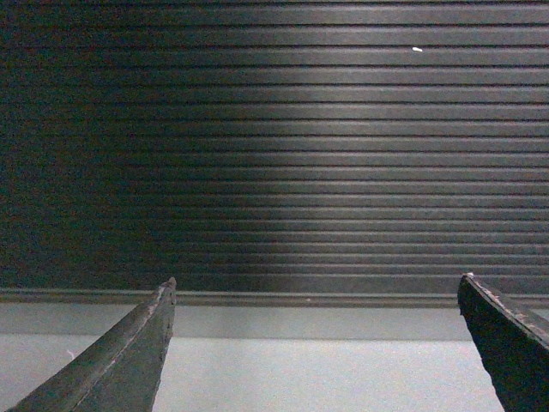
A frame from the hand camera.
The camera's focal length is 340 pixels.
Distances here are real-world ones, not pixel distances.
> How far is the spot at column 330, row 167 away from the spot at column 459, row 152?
0.177 m
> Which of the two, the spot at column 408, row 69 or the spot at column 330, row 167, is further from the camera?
The spot at column 330, row 167
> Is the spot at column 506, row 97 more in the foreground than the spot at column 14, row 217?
Yes
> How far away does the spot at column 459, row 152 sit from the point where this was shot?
0.474 m
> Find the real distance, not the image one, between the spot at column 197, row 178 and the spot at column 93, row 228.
0.200 m
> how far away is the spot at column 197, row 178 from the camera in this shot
0.504 m
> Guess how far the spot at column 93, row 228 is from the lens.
0.550 m
